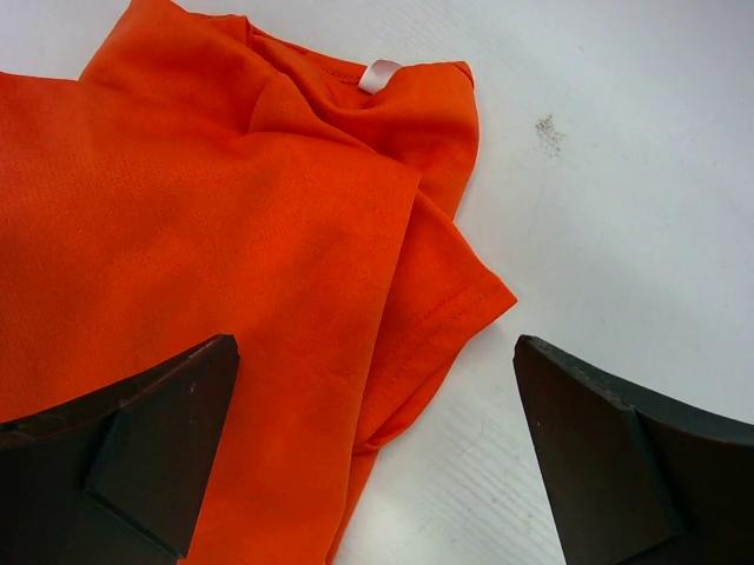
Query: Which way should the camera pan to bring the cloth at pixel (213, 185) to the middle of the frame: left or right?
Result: left
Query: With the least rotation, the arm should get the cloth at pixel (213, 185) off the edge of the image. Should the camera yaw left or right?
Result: right
